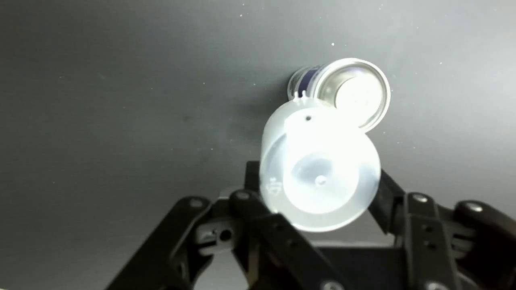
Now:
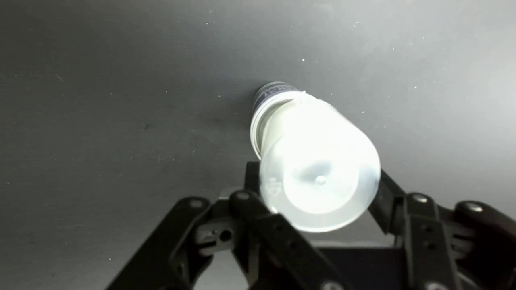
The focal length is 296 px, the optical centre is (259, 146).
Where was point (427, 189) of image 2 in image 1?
[457, 164]
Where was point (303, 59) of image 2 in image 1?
[333, 44]
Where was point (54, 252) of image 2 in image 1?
[98, 249]
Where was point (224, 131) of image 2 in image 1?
[260, 119]
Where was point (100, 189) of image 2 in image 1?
[142, 183]
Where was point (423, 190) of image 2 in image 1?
[454, 165]
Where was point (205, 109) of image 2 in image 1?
[241, 98]
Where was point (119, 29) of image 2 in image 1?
[158, 26]
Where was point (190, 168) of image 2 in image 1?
[228, 156]
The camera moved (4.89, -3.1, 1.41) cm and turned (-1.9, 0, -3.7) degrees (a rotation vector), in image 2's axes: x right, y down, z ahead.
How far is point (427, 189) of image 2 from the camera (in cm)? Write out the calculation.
Match in image 1: (457, 164)
Lens distortion: small
Corrected for the turn = (457, 164) rotated by (1.9, 0, 3.7) degrees = (455, 167)
Parallax in x = 455 - 427 = 28 px
Pixels from centre = 455 - 259 = 196 px
Depth = (focal length * move right - pixels from centre * move ahead) / parallax = (296 * 4.89 - 196 * 1.41) / 28 = (1447.44 - 276.36) / 28 = 1171.08 / 28 = 41.8 cm
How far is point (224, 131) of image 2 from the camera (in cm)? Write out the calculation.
Match in image 1: (260, 119)
Lens distortion: small
Corrected for the turn = (260, 119) rotated by (1.9, 0, 3.7) degrees = (262, 109)
Parallax in x = 262 - 224 = 38 px
Pixels from centre = 262 - 259 = 3 px
Depth = (focal length * move right - pixels from centre * move ahead) / parallax = (296 * 4.89 - 3 * 1.41) / 38 = (1447.44 - 4.23) / 38 = 1443.21 / 38 = 38.0 cm
